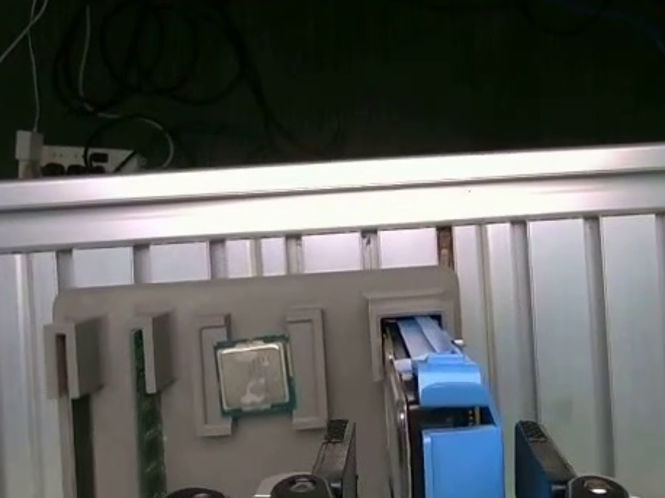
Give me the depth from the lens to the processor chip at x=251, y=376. 27.8 centimetres.
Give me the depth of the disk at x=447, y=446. 14.4 centimetres.
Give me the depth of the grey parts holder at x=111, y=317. 28.7 centimetres.
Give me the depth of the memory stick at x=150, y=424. 27.3 centimetres.
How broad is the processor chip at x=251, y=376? About 3.4 centimetres.
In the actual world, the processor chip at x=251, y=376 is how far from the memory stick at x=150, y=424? 5.3 centimetres
